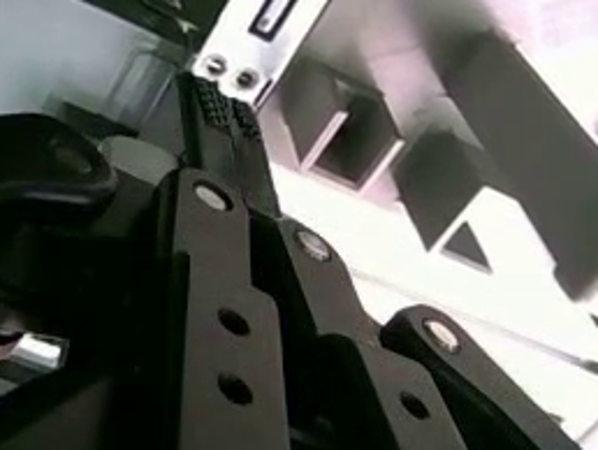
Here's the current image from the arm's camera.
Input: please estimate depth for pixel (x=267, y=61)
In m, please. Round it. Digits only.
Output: 0.19
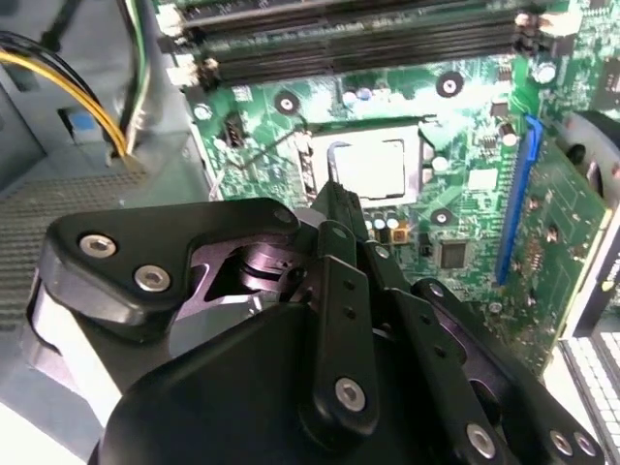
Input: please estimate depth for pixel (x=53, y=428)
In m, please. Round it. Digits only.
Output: 0.11
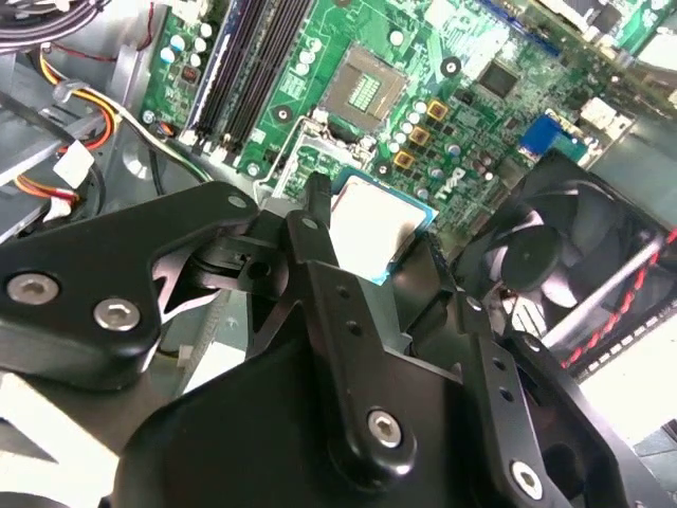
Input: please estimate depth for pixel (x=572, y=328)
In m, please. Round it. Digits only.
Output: 0.17
